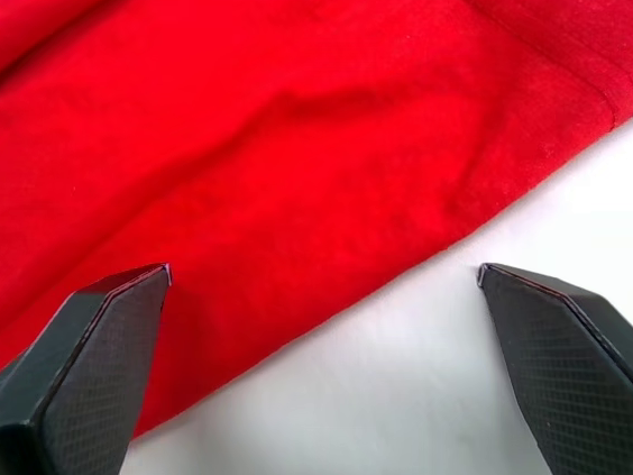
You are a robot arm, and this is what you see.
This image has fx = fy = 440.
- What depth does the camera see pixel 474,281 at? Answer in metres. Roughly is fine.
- about 0.10 meters
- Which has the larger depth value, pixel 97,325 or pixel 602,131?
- pixel 602,131
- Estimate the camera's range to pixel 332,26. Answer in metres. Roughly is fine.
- about 0.12 meters
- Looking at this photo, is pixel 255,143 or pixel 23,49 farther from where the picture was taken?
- pixel 23,49
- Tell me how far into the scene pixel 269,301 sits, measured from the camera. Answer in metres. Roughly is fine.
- about 0.10 meters
